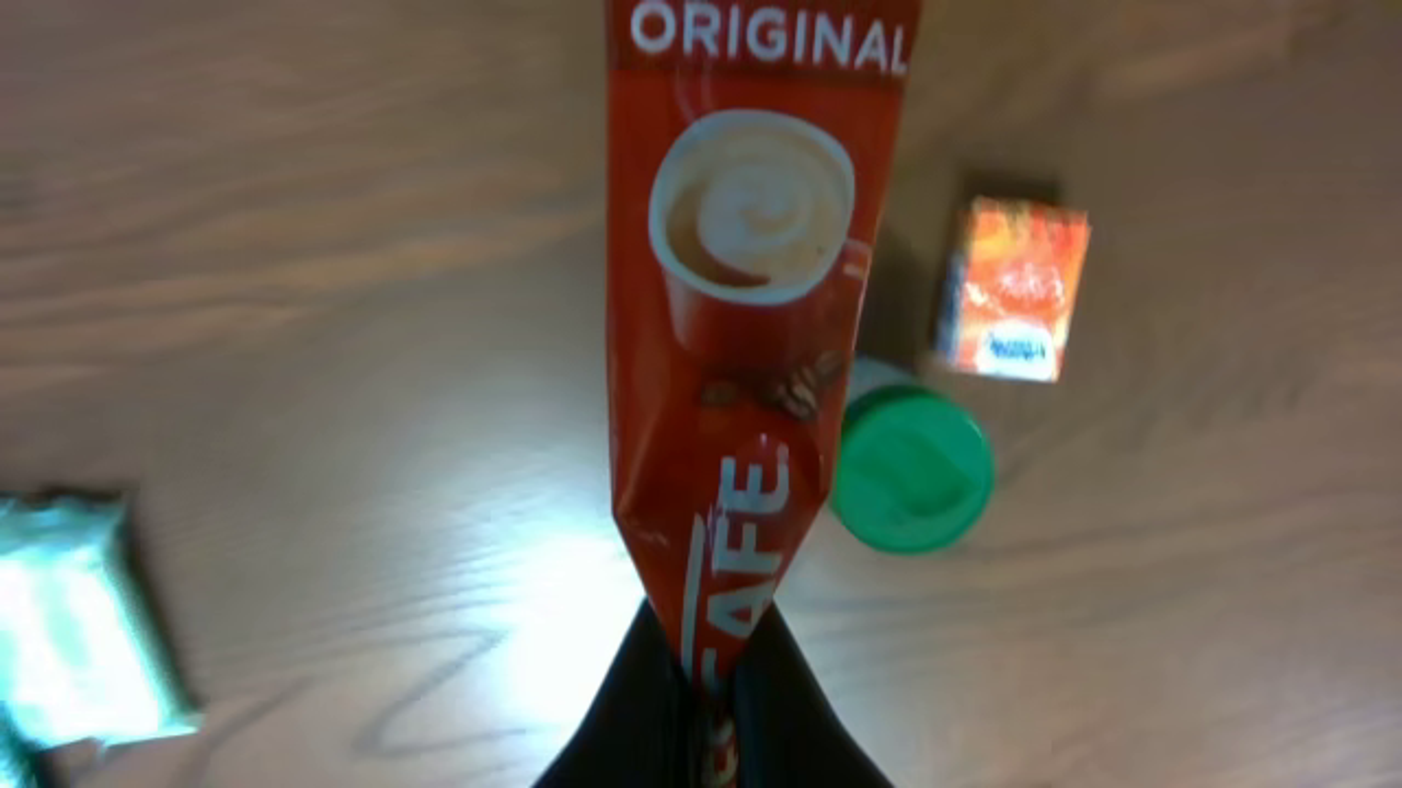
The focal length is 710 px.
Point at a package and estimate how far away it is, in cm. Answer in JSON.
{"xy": [90, 688], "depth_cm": 33.3}
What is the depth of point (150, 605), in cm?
35.0
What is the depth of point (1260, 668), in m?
0.404
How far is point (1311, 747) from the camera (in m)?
0.418
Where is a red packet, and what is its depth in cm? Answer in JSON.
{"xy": [756, 86], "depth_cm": 5.6}
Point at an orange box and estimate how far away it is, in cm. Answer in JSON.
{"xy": [1019, 252], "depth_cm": 31.4}
